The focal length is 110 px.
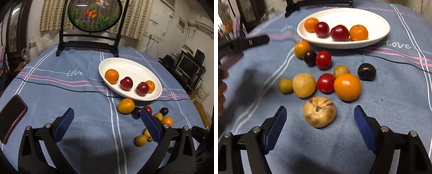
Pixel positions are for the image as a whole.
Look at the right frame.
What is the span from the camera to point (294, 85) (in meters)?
0.157

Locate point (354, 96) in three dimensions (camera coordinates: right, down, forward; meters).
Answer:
(0.038, 0.012, 0.137)

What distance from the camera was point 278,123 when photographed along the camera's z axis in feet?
0.288

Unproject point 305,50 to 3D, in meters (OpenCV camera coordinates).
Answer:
(-0.039, -0.074, 0.210)

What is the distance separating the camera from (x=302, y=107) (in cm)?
16.0

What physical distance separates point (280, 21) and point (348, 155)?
567mm

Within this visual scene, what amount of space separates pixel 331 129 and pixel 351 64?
0.403 ft

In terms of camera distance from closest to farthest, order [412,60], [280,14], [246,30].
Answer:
[412,60], [280,14], [246,30]

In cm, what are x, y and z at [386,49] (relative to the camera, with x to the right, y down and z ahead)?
(13.8, -7.9, 20.4)

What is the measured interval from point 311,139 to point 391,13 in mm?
503

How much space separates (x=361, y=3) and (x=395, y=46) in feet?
1.315

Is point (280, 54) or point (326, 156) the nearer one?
point (326, 156)

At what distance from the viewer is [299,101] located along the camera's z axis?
168 millimetres

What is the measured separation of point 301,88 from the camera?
154 millimetres

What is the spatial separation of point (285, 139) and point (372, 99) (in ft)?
0.448

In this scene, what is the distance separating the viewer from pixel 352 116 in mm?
142

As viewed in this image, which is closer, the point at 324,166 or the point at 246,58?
the point at 324,166

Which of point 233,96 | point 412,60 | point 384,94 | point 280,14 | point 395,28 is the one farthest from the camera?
point 280,14

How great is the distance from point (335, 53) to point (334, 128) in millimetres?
153

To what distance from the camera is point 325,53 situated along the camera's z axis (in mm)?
188

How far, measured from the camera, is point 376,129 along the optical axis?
2.88 inches

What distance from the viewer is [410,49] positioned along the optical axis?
190mm

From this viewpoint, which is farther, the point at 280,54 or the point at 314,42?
the point at 280,54
